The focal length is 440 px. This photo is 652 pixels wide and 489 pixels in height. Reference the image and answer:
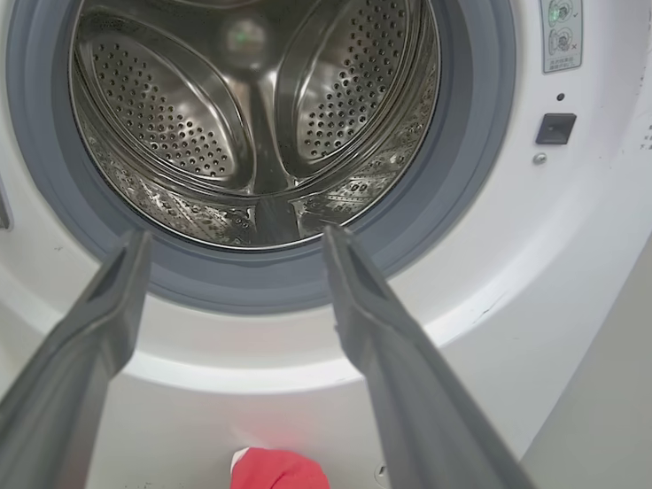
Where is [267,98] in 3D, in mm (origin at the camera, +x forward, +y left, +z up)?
(664, 91, 227)

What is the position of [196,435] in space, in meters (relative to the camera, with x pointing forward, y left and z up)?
(0.450, 0.135, -0.199)

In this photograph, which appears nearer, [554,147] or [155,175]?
[554,147]

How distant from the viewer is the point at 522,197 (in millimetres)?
366

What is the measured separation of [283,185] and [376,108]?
0.196 metres

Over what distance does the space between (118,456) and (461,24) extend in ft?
1.692

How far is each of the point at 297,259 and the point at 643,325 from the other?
0.791 metres

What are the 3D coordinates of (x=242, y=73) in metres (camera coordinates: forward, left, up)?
(0.634, 0.125, 0.259)

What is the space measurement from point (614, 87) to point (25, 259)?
452 mm

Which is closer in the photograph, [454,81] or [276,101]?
[454,81]

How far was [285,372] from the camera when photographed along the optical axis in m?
0.430

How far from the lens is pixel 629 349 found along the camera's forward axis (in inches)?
33.88

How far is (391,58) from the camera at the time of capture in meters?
0.675

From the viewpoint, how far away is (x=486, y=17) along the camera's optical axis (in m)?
0.279

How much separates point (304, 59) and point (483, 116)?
0.400 metres

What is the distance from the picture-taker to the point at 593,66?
31.3 cm

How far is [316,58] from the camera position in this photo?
0.649 m

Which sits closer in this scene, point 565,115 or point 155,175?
point 565,115

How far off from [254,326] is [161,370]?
0.099m

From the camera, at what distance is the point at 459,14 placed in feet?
0.941

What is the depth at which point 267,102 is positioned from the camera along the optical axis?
0.666 m
